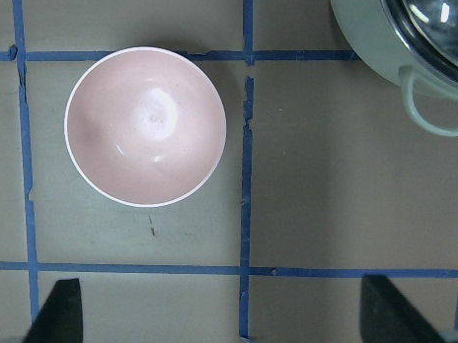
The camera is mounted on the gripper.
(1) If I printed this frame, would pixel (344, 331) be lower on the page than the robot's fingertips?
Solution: Yes
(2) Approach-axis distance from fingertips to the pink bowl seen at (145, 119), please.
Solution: Around 322 millimetres
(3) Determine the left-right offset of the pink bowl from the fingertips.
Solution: Left 51 millimetres
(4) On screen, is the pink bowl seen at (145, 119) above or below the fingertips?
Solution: Above
